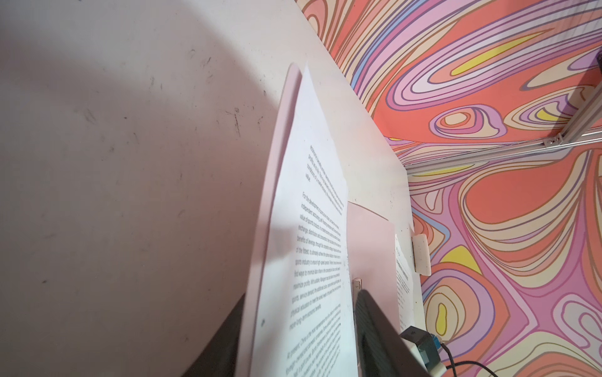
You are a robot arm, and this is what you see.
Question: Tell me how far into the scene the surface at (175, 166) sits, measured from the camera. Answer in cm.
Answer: About 12.6 centimeters.

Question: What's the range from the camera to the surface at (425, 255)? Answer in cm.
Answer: The surface at (425, 255) sits about 66.2 centimeters away.

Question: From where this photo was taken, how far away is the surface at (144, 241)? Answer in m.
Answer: About 0.108 meters.

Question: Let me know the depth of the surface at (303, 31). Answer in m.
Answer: It's roughly 0.292 meters from the lens.

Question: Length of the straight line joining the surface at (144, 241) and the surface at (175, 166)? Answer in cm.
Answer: Roughly 4.2 centimeters.

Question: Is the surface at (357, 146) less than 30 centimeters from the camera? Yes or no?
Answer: no

